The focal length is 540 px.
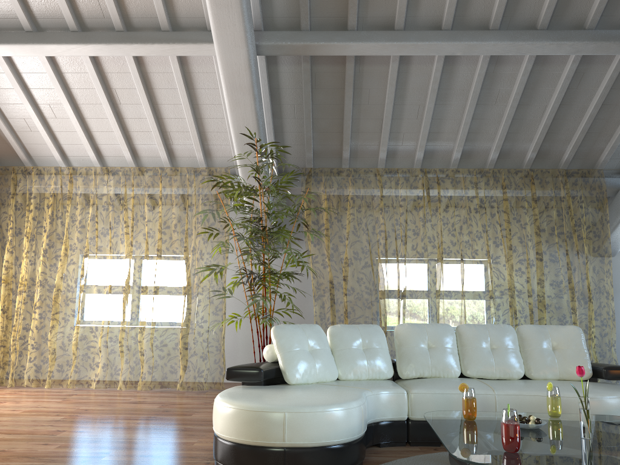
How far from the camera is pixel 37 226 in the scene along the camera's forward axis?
15.0m

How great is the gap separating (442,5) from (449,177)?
7.40 metres

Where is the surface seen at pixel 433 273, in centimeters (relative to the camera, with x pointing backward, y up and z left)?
(-1172, -91, -270)

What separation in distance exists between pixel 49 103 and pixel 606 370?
19.1 ft

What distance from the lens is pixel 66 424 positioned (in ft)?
13.5

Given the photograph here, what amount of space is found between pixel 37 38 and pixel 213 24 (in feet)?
5.98

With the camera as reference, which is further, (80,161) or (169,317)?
(169,317)

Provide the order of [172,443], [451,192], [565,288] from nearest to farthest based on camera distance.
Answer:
[172,443], [565,288], [451,192]

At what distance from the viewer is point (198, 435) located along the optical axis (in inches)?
150

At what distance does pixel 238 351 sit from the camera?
6865 mm

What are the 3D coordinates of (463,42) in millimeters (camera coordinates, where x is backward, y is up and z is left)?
(-4751, 1680, -1358)

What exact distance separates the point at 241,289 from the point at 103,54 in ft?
10.8

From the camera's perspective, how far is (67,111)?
5781 millimetres

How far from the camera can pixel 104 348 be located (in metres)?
13.7

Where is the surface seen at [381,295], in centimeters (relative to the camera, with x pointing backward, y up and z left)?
(-1570, -183, -208)

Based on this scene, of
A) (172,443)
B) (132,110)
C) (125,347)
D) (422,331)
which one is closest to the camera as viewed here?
(172,443)

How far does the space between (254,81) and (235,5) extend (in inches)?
29.3

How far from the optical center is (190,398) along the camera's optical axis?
5487mm

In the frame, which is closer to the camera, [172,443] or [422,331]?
[172,443]

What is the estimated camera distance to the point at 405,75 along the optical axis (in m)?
5.37

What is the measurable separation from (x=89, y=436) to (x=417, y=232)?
30.2 feet

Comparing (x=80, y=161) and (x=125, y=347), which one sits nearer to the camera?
(x=80, y=161)

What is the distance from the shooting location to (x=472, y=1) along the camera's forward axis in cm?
470
